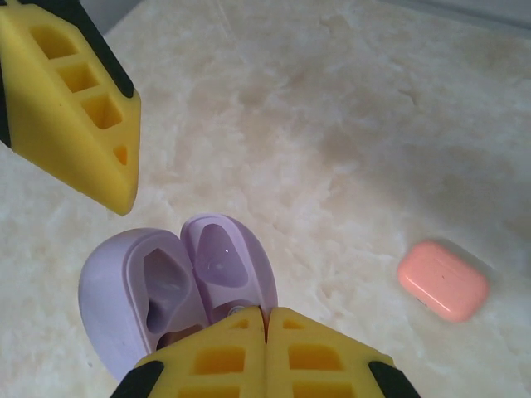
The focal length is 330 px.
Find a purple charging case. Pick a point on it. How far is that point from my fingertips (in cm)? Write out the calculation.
Where the fingertips would meet: pixel (267, 325), depth ≈ 9.3 cm
Purple charging case: pixel (153, 288), depth ≈ 8.1 cm
Ahead = object depth - fingertip depth = 8.1 - 9.3 = -1.2 cm
Right of the fingertips ≈ -2.8 cm
Down from the fingertips ≈ -1.4 cm
Straight-line distance = √(ahead² + right² + down²) = √((-1.2)² + (-2.8)² + (-1.4)²) = 3.4 cm
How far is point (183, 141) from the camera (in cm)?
40.2
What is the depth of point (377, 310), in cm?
26.2
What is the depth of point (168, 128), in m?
0.42
